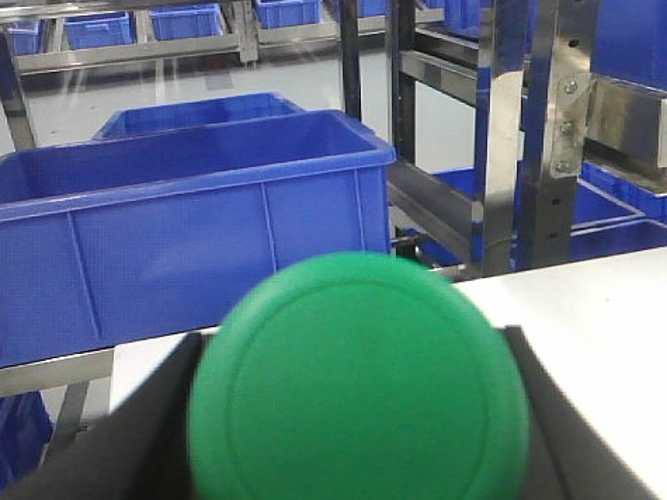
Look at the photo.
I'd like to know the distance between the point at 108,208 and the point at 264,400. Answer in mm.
648 mm
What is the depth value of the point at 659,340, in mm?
631 mm
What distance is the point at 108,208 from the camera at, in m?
0.69 m
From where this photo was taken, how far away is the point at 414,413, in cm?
8 cm
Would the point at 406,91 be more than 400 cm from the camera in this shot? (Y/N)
N
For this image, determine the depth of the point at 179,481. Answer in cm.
10 cm
